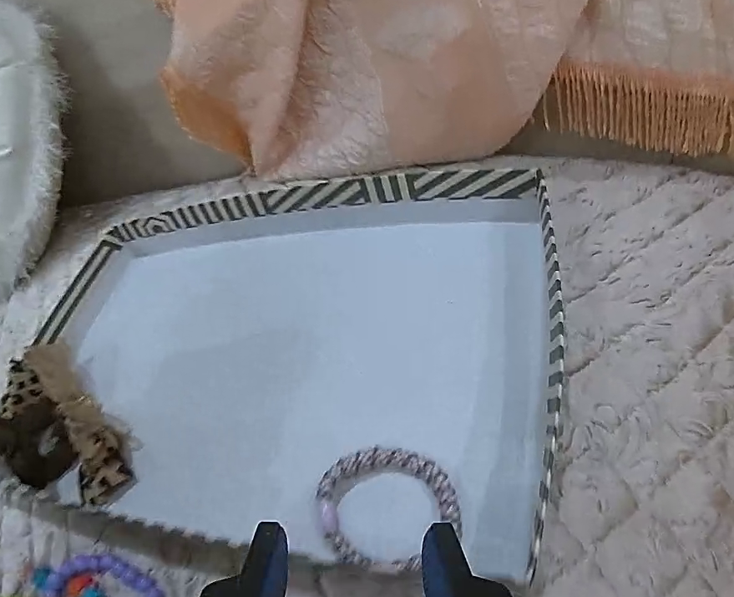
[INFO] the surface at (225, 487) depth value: 8.9 in
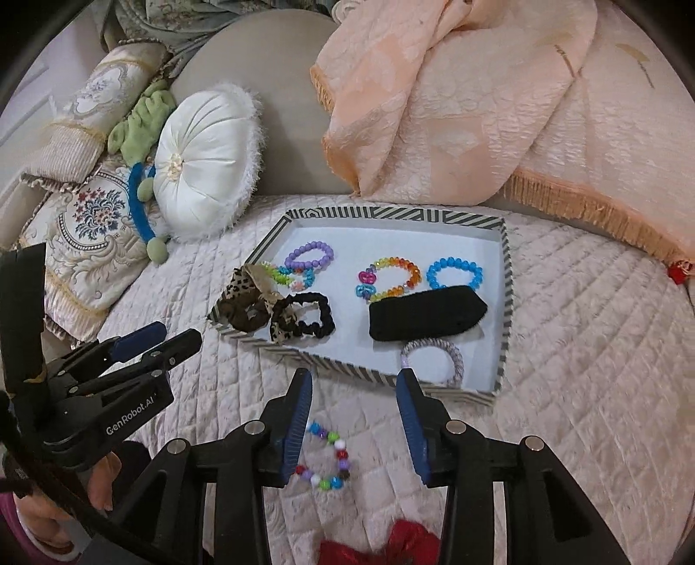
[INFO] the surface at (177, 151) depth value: 17.4 in
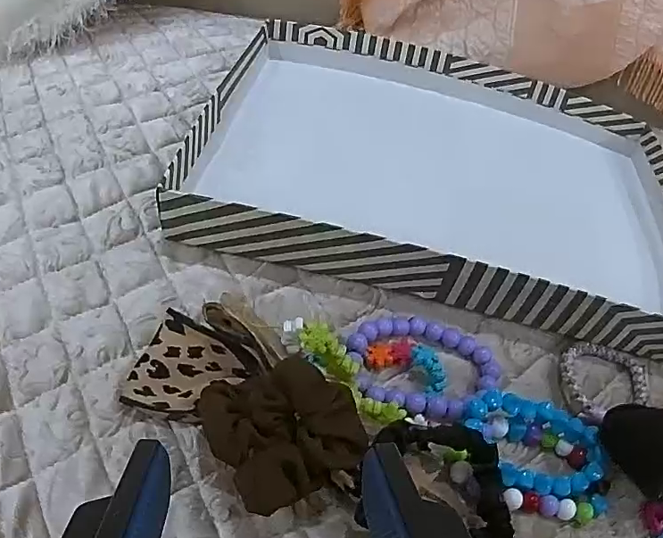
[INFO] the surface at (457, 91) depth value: 16.7 in
